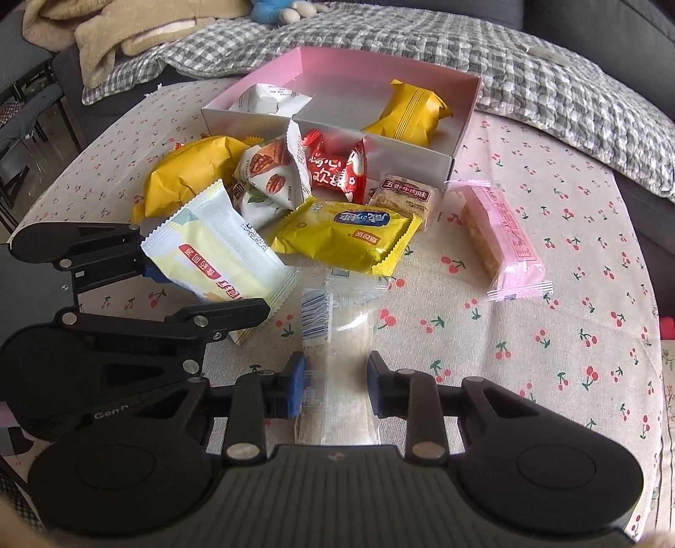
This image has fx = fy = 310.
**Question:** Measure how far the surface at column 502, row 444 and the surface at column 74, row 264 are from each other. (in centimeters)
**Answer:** 18

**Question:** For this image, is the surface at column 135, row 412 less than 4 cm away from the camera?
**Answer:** No

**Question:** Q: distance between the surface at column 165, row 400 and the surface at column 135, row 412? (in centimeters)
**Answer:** 1

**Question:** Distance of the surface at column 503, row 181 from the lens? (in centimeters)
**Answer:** 25

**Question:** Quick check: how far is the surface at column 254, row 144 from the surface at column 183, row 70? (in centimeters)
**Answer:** 42

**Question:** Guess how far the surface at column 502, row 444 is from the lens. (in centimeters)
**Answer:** 5

